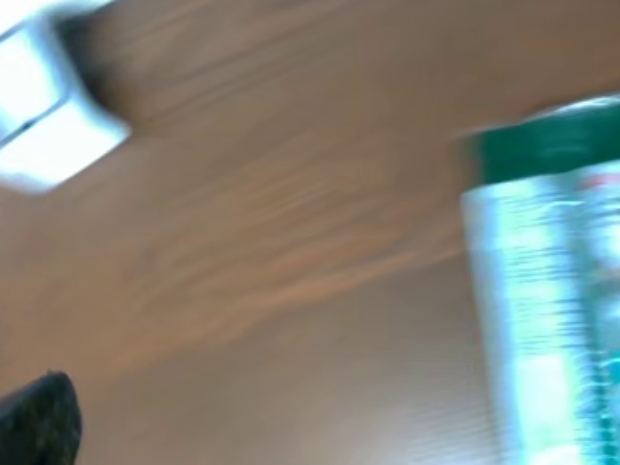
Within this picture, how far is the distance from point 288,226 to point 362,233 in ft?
0.216

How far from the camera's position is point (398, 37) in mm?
430

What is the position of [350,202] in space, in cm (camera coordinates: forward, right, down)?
(43.9, 3.3, -2.4)

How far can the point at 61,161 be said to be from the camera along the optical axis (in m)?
0.549

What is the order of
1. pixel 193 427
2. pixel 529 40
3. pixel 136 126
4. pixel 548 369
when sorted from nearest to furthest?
1. pixel 548 369
2. pixel 529 40
3. pixel 193 427
4. pixel 136 126

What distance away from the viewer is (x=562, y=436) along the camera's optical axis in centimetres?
35.1

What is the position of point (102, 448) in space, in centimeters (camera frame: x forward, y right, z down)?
(53.5, -19.0, 19.9)

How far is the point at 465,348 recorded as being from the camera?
0.390 m

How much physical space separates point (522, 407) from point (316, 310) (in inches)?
6.57

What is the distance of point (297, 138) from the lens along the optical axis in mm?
465

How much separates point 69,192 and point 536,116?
0.450 metres

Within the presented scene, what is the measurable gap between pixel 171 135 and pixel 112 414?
10.36 inches

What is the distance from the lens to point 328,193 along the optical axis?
0.448 metres

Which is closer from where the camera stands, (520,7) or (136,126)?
(520,7)

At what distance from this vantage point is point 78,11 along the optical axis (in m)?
0.579

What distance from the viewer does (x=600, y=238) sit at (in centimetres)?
34.1

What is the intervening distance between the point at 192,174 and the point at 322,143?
0.432ft

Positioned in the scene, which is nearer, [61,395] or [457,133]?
[61,395]

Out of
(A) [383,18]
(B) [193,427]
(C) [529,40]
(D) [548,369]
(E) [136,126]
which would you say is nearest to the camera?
(D) [548,369]

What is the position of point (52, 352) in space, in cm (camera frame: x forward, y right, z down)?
(57.3, -25.3, 11.8)

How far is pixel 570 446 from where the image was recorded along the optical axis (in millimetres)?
345

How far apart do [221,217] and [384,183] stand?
0.152 m

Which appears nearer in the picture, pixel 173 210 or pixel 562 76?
pixel 562 76
